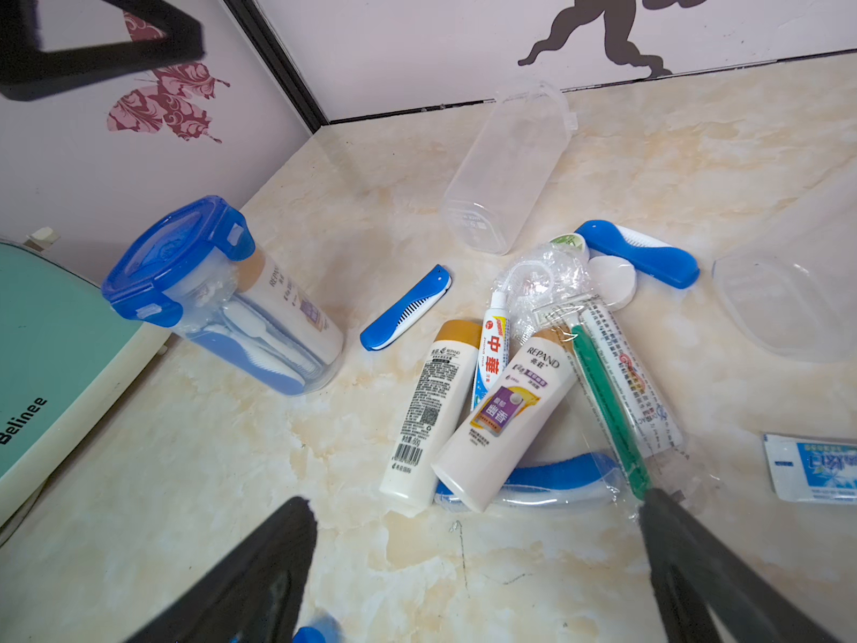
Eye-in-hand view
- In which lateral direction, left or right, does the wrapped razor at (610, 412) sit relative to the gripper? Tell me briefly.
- For the wrapped razor at (610, 412), it's right.
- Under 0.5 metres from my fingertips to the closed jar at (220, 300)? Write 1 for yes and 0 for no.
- 1
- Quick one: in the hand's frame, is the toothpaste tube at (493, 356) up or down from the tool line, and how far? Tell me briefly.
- Shift 0.050 metres down.
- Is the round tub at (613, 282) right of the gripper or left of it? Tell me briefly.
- Right, I think.
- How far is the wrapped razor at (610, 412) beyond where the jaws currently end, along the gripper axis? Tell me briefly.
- Around 0.091 metres to go.
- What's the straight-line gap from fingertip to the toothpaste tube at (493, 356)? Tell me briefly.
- 0.156 metres away.
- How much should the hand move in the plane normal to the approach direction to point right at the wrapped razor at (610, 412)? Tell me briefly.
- Move 0.072 metres right and 0.047 metres down.
